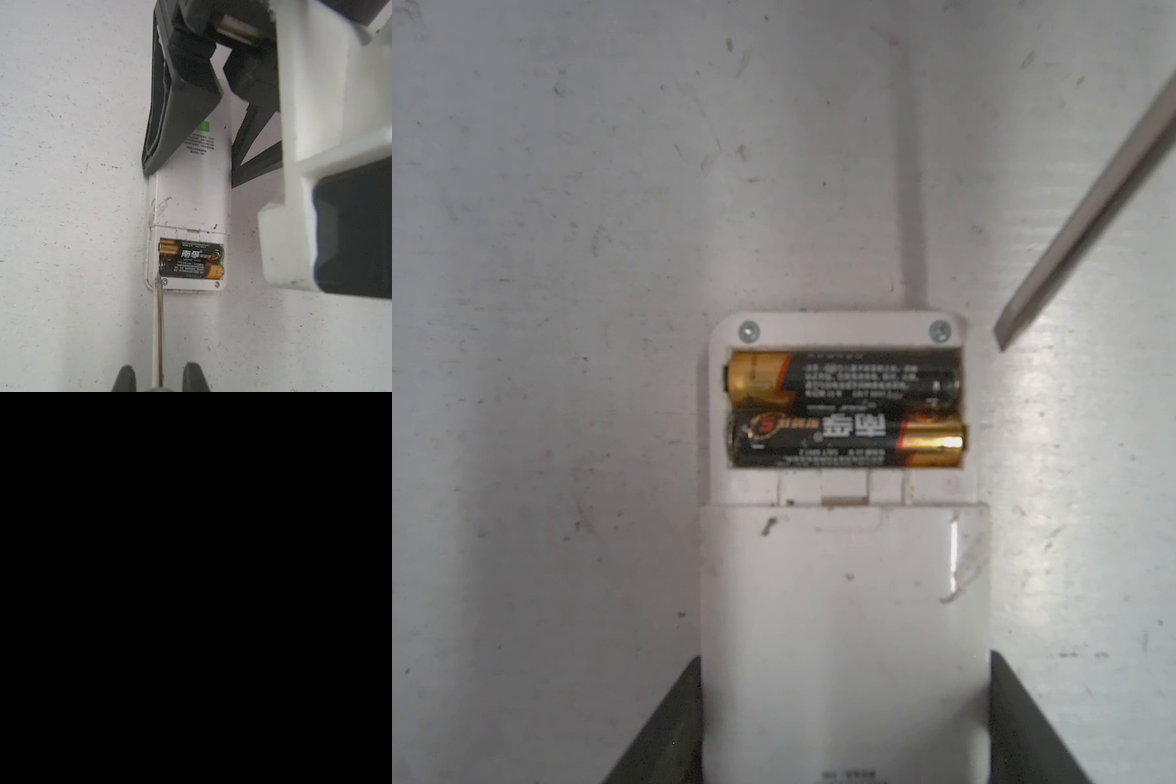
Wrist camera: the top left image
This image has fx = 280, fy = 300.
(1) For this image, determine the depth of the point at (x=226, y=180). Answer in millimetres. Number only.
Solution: 188
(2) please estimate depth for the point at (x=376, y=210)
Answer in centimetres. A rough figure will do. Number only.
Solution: 7
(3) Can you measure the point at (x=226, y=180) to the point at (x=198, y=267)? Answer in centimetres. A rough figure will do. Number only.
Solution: 5
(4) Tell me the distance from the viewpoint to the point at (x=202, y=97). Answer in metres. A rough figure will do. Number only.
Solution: 0.12
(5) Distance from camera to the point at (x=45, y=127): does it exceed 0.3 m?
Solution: no
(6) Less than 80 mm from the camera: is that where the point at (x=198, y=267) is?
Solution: no
